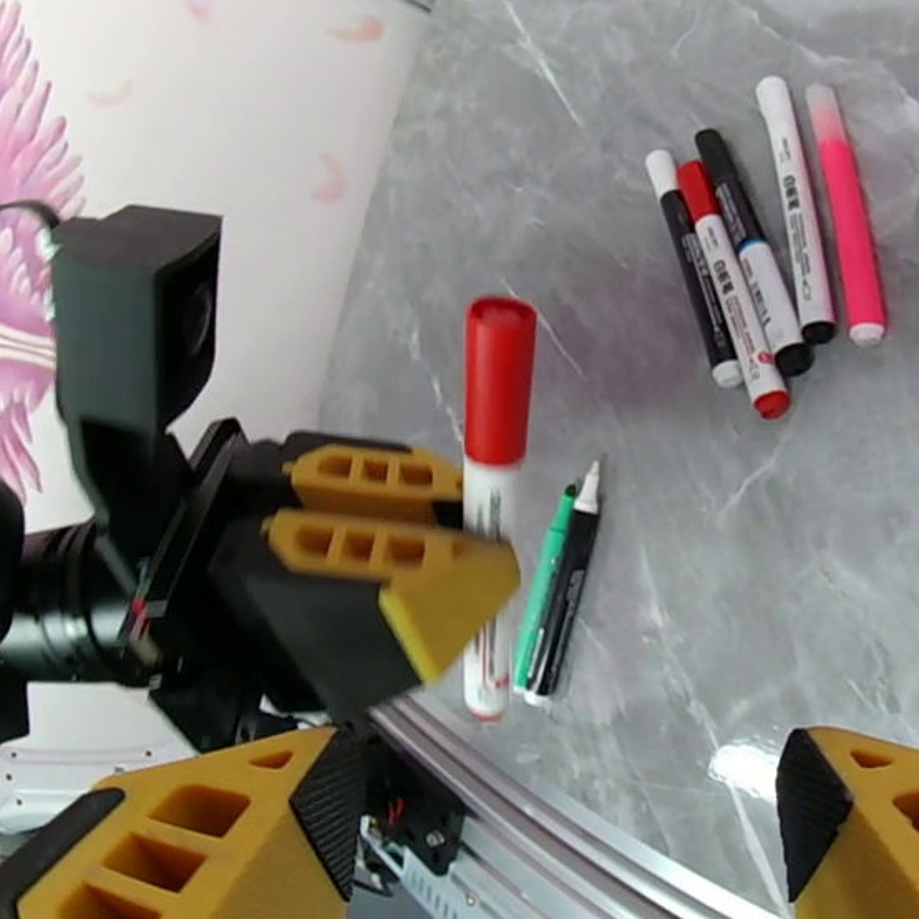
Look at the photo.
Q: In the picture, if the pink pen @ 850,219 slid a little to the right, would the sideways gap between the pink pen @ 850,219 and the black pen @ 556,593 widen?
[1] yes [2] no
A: [1] yes
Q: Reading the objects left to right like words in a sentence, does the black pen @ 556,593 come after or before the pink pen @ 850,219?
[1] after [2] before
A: [2] before
